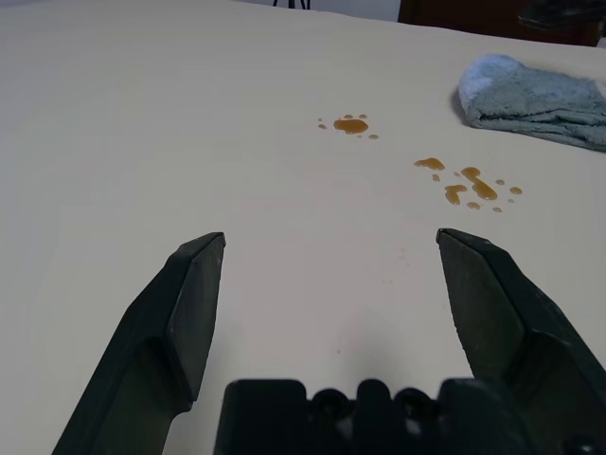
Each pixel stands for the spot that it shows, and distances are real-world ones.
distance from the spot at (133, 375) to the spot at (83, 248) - 18.0 centimetres.
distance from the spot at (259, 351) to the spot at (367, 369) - 5.1 centimetres.
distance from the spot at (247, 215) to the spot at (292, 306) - 8.2 centimetres.
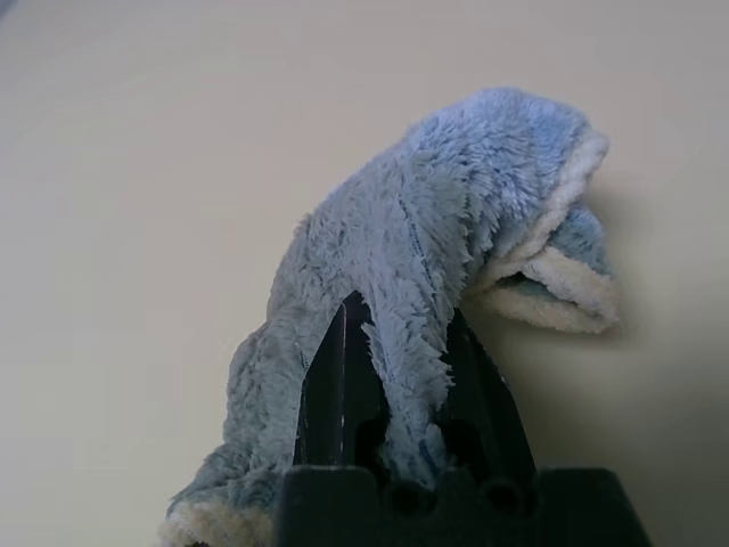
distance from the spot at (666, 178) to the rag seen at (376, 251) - 10.3 centimetres.
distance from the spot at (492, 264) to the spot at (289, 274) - 5.9 centimetres.
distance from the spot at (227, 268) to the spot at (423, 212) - 12.3 centimetres.
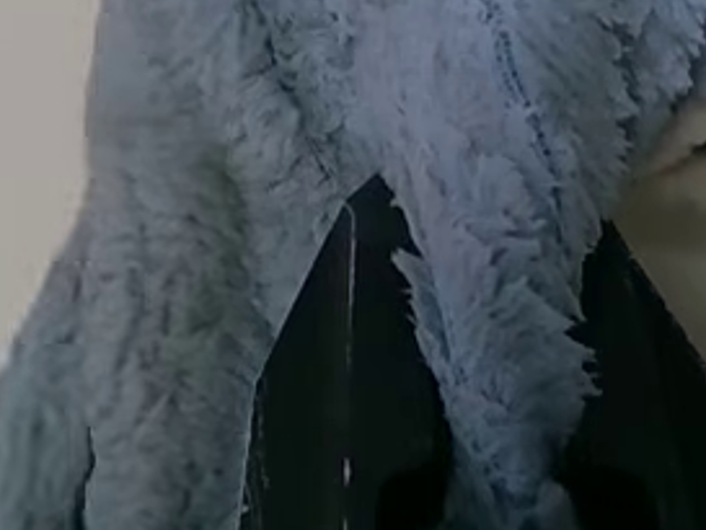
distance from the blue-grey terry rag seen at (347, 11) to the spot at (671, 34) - 3.7 centimetres.
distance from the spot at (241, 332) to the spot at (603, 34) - 5.3 centimetres.
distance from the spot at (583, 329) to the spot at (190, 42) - 6.2 centimetres.
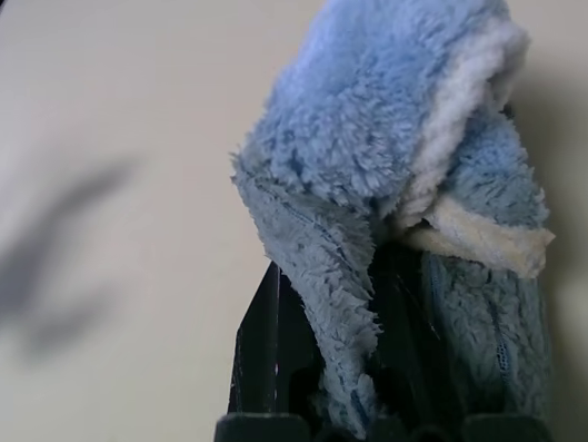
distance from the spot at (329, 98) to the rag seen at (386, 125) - 1.3 centimetres.
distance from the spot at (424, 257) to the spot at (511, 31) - 5.1 centimetres.
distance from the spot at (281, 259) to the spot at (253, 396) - 2.8 centimetres.
